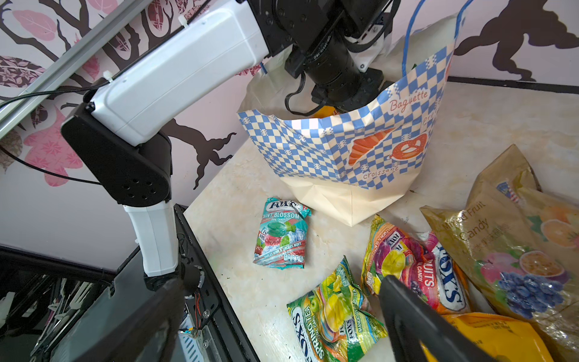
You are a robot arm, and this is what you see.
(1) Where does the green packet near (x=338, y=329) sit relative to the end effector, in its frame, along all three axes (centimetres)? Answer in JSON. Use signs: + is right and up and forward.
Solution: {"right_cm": 8.8, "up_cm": -24.6, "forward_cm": 10.9}
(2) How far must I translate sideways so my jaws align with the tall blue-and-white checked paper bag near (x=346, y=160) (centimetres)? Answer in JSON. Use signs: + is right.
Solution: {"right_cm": 8.9}
